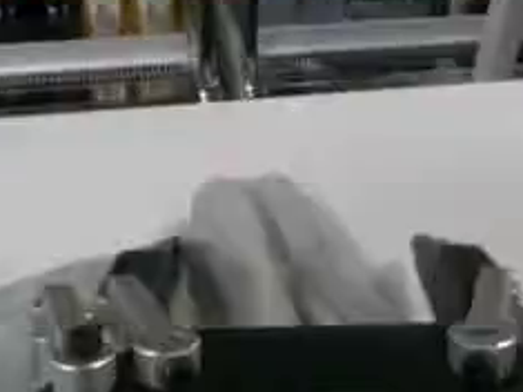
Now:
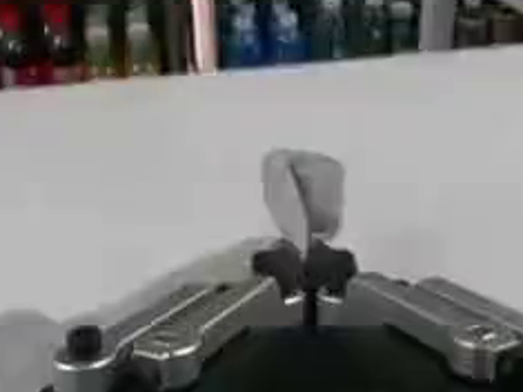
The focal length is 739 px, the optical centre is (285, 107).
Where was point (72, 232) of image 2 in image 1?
out of view
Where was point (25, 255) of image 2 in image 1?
out of view
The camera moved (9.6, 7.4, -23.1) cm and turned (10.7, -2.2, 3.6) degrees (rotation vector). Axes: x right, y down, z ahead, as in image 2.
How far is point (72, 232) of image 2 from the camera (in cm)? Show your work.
Match in image 1: out of view, so can't triangulate
Depth ≈ 34.9 cm
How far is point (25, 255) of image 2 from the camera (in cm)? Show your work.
Match in image 1: out of view, so can't triangulate
Depth ≈ 33.2 cm
